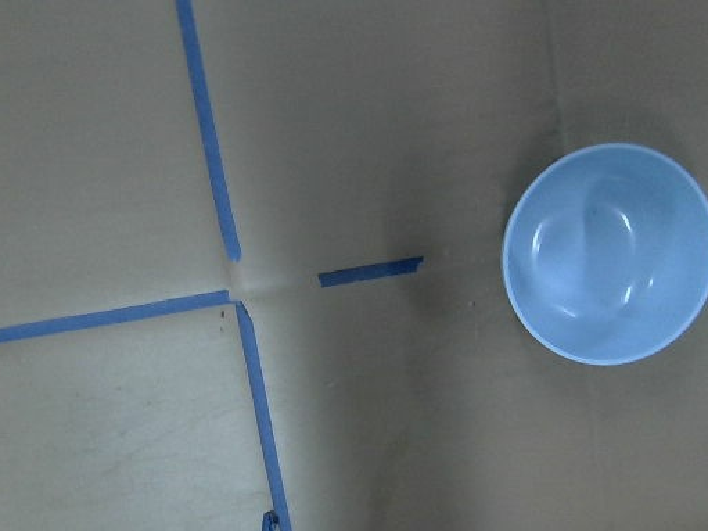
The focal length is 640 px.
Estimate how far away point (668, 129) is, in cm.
44.2
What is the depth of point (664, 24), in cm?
43.1
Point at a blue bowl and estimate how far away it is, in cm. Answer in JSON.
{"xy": [611, 234], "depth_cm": 44.0}
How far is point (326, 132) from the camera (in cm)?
43.3
